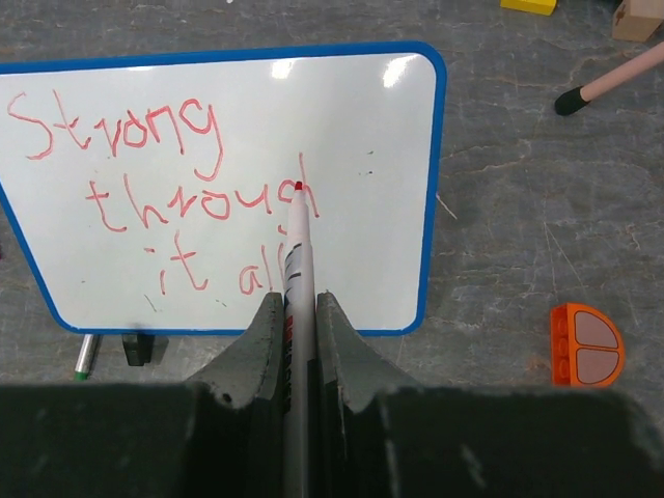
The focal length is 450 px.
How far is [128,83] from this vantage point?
0.847 feet

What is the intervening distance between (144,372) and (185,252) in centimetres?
12.7

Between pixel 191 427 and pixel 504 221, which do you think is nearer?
pixel 191 427

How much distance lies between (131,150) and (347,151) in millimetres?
137

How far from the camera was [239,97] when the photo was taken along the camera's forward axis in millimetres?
261

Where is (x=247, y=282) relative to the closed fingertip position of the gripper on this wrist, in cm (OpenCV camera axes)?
(-5.4, 0.7, 18.1)

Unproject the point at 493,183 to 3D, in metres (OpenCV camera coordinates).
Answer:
(0.144, -0.059, 0.408)

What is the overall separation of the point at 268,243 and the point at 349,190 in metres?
0.069

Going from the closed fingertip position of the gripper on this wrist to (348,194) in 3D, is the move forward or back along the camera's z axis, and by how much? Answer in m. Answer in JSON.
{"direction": "forward", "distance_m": 0.142}

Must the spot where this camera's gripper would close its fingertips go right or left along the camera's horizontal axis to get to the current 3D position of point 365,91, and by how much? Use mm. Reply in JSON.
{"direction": "right", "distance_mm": 28}

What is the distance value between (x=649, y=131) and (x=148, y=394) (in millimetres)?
501

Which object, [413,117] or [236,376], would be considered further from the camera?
[413,117]

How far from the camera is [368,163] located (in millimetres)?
279

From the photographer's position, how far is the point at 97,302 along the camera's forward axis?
34.3 centimetres

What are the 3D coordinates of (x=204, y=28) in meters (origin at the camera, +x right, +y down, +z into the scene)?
(-0.138, -0.239, 0.477)

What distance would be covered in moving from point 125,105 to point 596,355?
362 millimetres

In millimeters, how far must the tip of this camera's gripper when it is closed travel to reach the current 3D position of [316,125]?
150

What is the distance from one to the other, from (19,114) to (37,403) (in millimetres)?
308

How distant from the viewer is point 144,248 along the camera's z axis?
1.040ft

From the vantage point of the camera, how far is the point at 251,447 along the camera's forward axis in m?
0.050

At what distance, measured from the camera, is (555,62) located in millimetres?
443

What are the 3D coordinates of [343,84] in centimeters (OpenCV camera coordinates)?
(0.6, -9.4, 25.6)

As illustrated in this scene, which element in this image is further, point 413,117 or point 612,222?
point 612,222

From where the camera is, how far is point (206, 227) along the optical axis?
1.008 feet

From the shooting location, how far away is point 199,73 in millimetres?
254

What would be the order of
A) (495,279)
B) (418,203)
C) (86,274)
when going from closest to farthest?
1. (418,203)
2. (86,274)
3. (495,279)

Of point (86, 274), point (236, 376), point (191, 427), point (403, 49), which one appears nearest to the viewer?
point (191, 427)
